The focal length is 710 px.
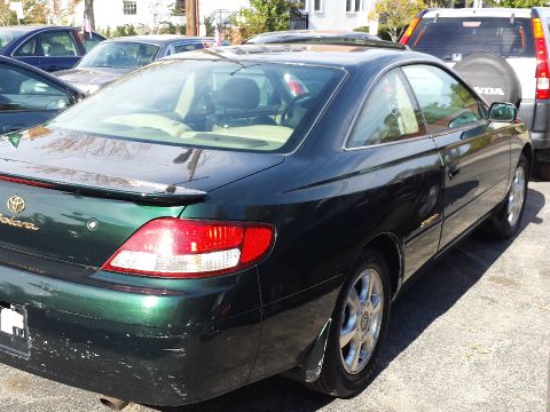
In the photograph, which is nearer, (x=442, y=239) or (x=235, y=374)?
(x=235, y=374)

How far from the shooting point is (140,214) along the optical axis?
2402 millimetres

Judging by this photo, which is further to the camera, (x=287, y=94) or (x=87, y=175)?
(x=287, y=94)

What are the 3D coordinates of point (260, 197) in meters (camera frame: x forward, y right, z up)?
(2.56, -0.05, 0.03)

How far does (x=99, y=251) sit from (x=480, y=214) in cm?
302

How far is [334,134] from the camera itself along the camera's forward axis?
308 centimetres

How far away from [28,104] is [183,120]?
8.50 feet

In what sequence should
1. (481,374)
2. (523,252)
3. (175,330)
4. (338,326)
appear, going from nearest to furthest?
(175,330)
(338,326)
(481,374)
(523,252)

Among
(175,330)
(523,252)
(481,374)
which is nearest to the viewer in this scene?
(175,330)

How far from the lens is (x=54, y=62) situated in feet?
41.9

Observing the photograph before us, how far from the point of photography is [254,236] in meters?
2.49

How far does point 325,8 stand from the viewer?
4037 centimetres

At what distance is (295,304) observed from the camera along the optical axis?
264cm

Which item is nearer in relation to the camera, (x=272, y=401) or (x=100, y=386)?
(x=100, y=386)

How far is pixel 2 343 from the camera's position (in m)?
2.63

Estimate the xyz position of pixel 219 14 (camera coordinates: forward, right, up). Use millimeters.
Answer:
(36551, -2880, 9937)

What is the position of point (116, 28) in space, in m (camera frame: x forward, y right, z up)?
(39.70, -8.97, 10.07)

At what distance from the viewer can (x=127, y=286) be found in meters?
2.38

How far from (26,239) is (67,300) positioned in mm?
327

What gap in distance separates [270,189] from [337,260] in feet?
1.49

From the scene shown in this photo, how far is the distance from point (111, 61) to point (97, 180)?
899cm

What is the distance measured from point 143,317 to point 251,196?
0.57 m

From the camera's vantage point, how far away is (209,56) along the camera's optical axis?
12.9ft
